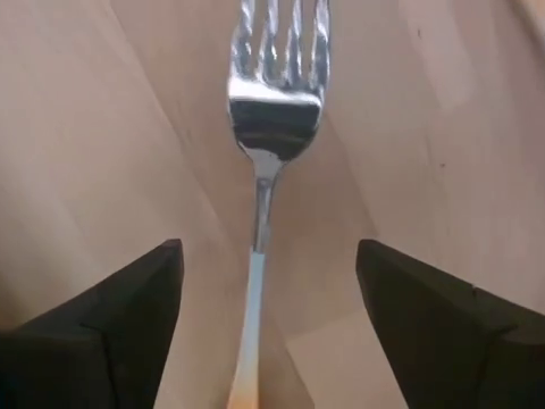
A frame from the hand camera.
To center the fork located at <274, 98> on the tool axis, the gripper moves 1 mm right and 47 mm up.
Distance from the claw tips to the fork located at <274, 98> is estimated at 49 mm.
